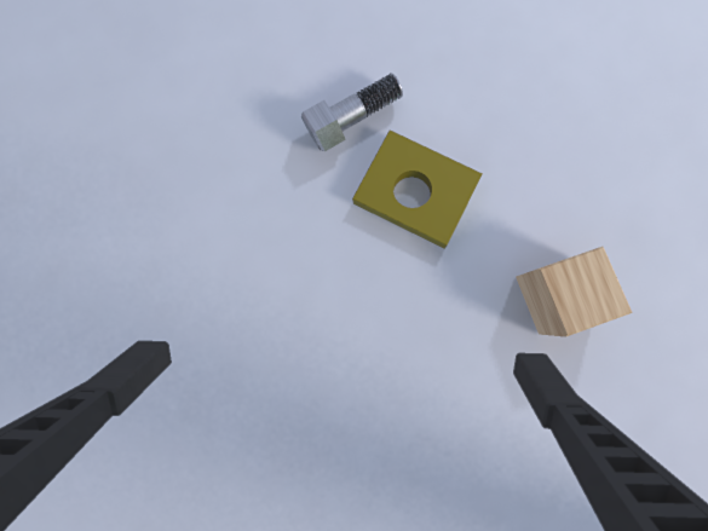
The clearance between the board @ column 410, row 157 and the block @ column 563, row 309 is 0.05 meters.
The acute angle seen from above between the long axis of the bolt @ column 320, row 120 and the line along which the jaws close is 33°.
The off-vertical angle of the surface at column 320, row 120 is 89°.
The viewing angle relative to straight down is 10°.
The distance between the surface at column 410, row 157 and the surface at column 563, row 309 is 0.12 meters.
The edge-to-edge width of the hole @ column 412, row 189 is 0.02 meters.
